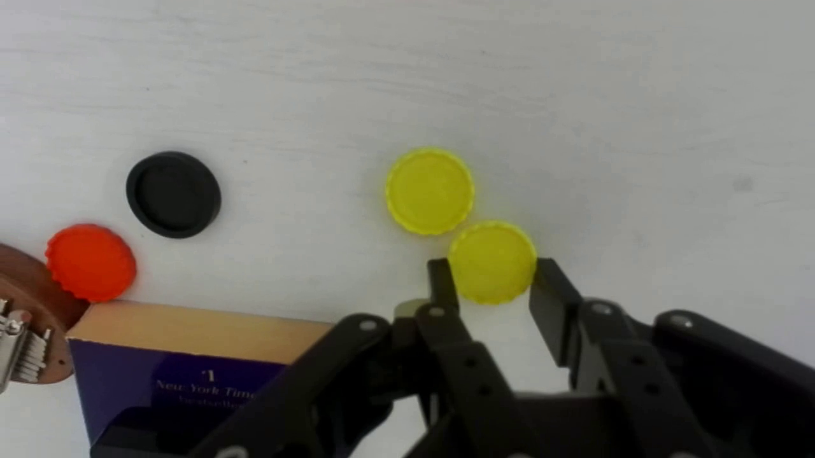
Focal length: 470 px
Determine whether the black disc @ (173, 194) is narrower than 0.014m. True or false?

false

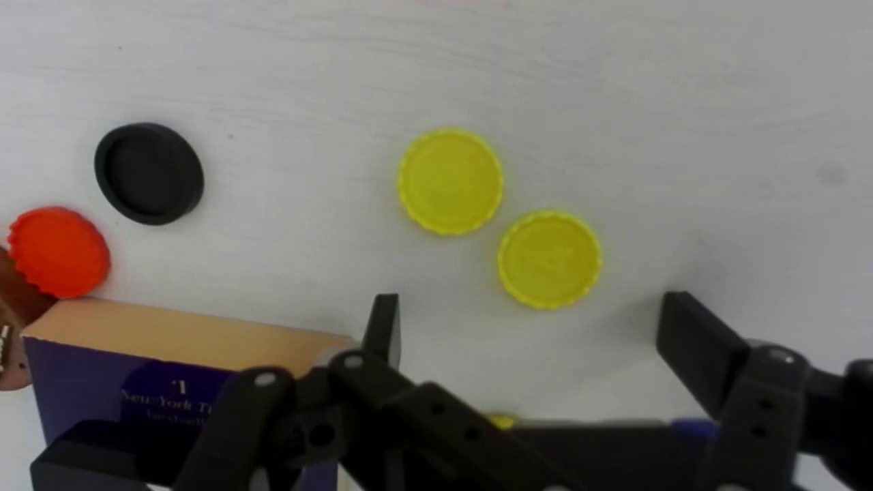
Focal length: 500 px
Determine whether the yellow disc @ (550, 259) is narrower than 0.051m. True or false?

true

